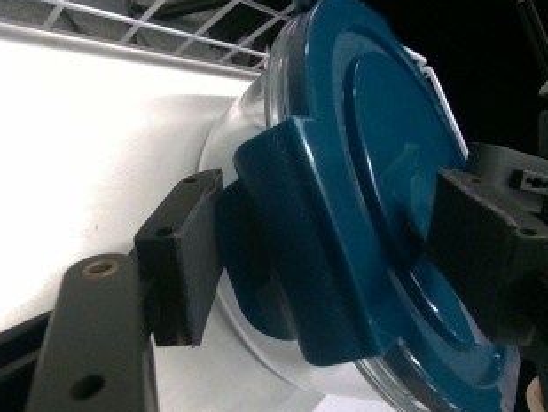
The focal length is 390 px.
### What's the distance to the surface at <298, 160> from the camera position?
0.085 m

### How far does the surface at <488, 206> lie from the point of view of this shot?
0.082 m

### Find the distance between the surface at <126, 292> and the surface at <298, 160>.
0.043 m

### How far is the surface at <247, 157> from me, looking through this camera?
0.089 m

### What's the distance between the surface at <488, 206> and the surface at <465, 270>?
0.018 m

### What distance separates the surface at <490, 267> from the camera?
0.080 m

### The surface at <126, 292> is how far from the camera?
0.064 m

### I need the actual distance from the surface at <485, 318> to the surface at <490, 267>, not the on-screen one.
0.012 m

